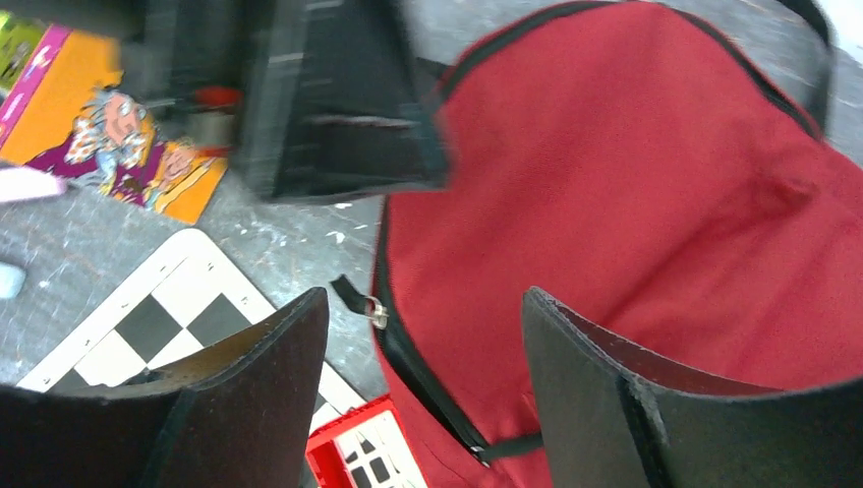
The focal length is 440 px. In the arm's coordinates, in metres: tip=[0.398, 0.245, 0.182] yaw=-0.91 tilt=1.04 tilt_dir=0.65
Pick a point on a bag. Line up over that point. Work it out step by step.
Bag: pixel (654, 195)
Where the gripper would land: (423, 302)
Offset right in the image ≈ 0.147 m
Offset up in the image ≈ 0.067 m
Image right, in the arm's axes = (cos(yaw), sin(yaw)) = (cos(-0.91), sin(-0.91)) = (0.614, -0.790)
Image up, in the arm's axes = (-sin(yaw), cos(yaw)) = (0.790, 0.614)
Move = offset right × image right + offset up × image up = 0.147 × (0.614, -0.790) + 0.067 × (0.790, 0.614) = (0.143, -0.075) m
Target = tip + move = (0.398, 0.245) + (0.143, -0.075) = (0.541, 0.170) m
Length of the move = √(0.143² + (-0.075)²) = 0.161 m
Lined up to begin with (within 0.02 m)? 0.161 ≥ 0.02, so no
